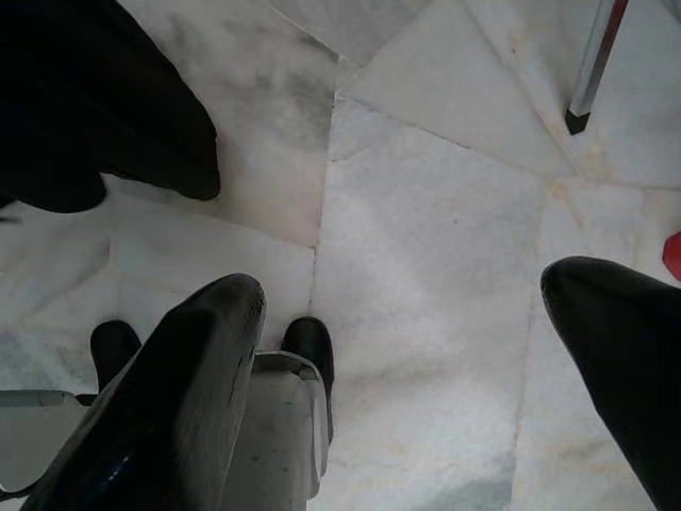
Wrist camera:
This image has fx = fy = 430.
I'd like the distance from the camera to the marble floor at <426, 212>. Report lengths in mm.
627
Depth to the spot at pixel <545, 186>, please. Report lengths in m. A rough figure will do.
0.63
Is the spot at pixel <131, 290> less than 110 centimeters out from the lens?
yes
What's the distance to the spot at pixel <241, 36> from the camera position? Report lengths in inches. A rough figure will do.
25
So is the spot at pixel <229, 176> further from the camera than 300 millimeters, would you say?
yes
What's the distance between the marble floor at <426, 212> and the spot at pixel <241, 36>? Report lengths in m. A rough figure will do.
0.38
